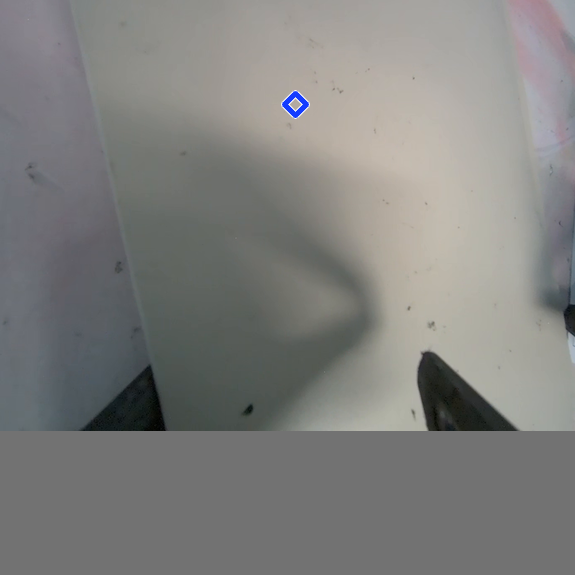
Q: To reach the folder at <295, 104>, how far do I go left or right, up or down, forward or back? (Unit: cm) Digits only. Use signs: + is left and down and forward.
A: -0.2, -7.0, 5.8
